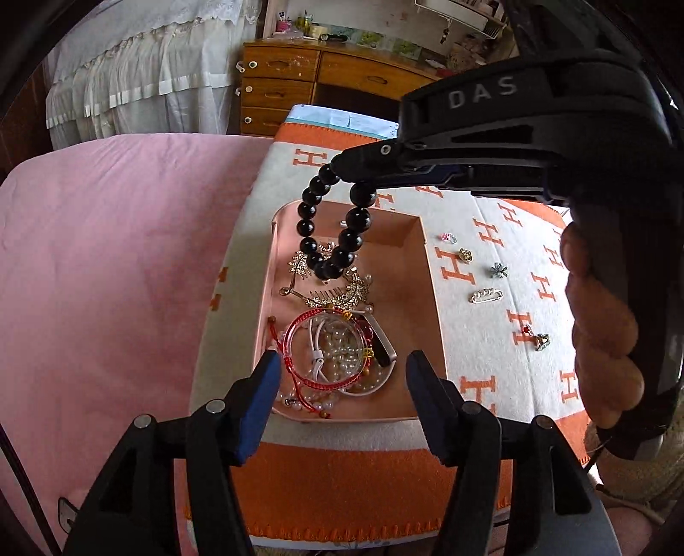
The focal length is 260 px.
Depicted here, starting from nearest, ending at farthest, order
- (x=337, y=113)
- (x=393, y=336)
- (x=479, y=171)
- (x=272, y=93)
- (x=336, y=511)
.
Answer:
(x=479, y=171) → (x=336, y=511) → (x=393, y=336) → (x=337, y=113) → (x=272, y=93)

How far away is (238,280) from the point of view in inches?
8.67

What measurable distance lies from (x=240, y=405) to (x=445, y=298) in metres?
0.228

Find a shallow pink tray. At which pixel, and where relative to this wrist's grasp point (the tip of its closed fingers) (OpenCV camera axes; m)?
(421,300), offset (0.068, -0.026, 0.081)

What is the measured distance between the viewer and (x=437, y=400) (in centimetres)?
7.8

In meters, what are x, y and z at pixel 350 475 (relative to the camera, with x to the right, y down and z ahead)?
(0.007, 0.135, 0.158)

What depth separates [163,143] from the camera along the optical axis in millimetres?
498

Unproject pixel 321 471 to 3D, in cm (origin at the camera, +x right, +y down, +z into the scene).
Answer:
(-1.3, 13.0, 15.6)

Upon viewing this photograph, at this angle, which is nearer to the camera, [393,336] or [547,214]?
[393,336]

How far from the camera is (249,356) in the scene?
190 mm

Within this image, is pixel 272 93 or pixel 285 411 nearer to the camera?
pixel 285 411

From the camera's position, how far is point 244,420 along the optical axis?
71 mm

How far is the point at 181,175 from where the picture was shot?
0.448m

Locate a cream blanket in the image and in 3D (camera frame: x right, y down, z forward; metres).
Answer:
(483, 300), at (0.160, 0.011, 0.263)

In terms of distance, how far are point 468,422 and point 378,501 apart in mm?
143

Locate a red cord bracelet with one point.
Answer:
[299,325]

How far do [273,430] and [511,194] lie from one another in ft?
0.704

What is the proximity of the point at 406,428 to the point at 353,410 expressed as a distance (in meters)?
0.047

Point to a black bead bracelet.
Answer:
(331, 227)

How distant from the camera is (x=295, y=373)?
0.162 metres

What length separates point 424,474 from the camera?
0.536 ft
